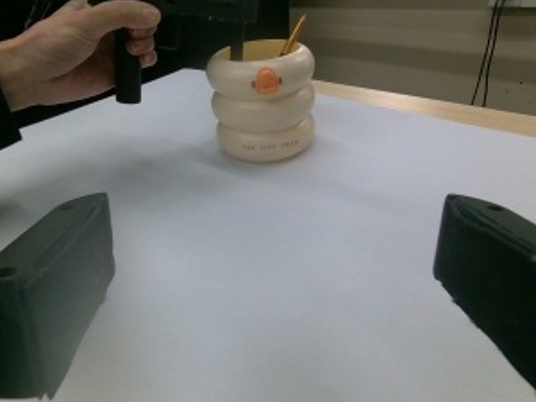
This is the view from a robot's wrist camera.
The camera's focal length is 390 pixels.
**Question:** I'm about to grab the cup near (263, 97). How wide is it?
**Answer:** ~9.6 centimetres.

